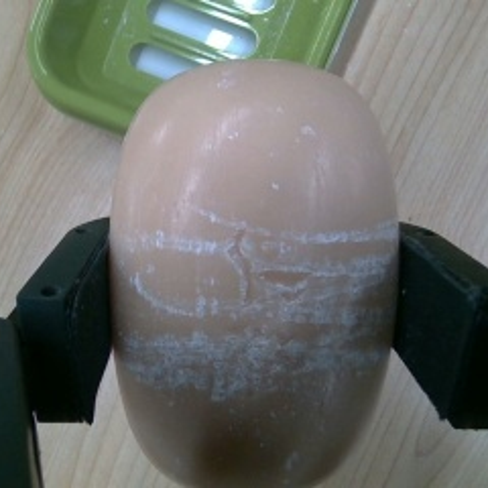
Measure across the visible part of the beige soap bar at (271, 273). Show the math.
Actual size ≈ 4.7 cm
Edges: (112, 273), (395, 273)
Size in the image = 395 - 112 = 283 px
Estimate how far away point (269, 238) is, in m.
0.065
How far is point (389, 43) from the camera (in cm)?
16.0
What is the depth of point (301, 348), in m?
0.067
